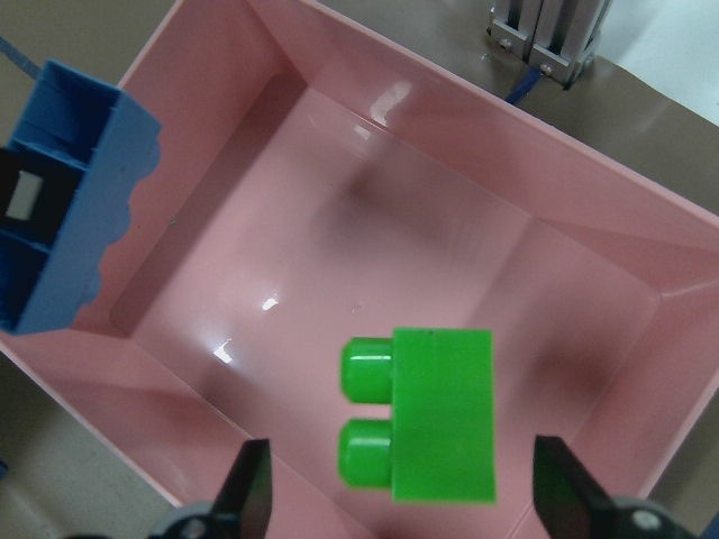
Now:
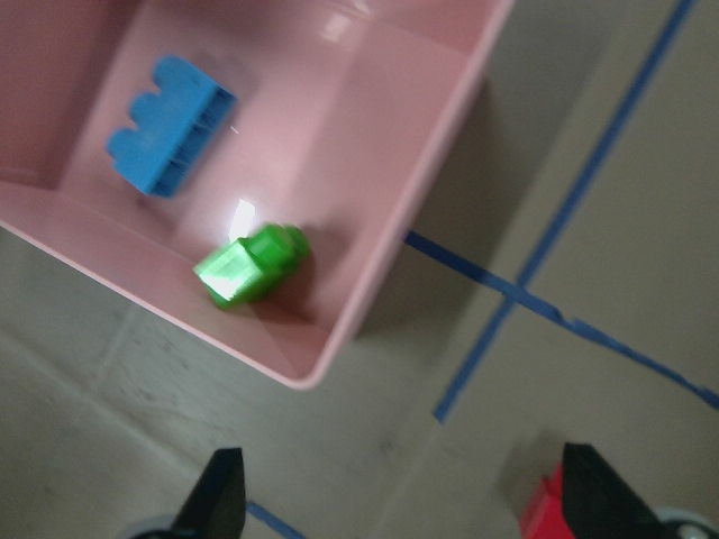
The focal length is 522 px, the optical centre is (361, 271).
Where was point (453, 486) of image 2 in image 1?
out of view
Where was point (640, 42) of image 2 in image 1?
out of view
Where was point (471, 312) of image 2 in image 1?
out of view
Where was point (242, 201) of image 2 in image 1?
hidden
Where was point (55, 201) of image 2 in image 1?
[135, 360]
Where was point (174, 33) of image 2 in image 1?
[307, 194]
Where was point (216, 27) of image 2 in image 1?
[356, 198]
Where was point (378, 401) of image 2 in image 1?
out of view
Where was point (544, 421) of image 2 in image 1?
out of view
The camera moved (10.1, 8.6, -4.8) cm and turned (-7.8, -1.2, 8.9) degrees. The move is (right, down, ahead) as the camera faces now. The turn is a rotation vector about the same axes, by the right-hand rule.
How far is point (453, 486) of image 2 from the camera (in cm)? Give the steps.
Same point in image 1: out of view, so can't triangulate
Depth: about 35.9 cm
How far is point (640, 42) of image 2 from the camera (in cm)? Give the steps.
Same point in image 1: out of view, so can't triangulate
Depth: about 33.0 cm
